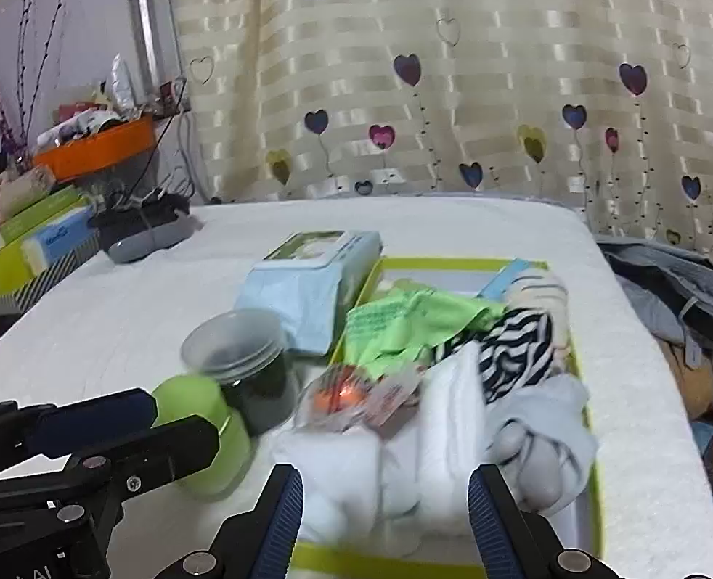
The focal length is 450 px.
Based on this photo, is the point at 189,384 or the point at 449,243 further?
the point at 449,243

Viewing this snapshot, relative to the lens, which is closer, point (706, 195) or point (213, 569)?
point (213, 569)

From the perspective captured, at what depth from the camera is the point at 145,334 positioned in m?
0.414

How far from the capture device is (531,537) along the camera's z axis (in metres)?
0.076

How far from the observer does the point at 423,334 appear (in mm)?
277

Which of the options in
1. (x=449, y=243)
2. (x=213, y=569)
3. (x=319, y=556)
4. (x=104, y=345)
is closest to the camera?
(x=213, y=569)

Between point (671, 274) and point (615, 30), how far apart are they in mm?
469

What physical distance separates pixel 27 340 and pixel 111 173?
54.8 centimetres

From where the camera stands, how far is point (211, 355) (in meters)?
0.267

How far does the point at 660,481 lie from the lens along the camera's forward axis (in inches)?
7.62

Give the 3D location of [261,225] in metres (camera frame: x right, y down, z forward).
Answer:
(-0.138, -0.095, 0.637)

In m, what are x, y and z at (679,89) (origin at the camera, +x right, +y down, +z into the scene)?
(0.577, -0.404, 0.609)

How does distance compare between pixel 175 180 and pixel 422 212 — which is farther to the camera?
pixel 175 180

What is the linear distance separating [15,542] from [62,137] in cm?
103.5

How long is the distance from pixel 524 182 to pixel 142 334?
69.4 centimetres

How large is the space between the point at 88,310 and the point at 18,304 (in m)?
0.211

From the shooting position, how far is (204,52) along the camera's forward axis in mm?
691

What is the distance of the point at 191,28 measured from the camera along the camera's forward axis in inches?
26.54

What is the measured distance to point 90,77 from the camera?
885 millimetres

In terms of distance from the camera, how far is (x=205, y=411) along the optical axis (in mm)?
218

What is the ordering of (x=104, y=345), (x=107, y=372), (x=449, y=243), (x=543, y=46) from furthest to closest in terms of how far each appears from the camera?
(x=543, y=46) → (x=449, y=243) → (x=104, y=345) → (x=107, y=372)

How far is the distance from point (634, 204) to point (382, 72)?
55.4 cm

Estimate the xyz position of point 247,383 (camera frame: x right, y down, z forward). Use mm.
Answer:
(-65, 54, 255)
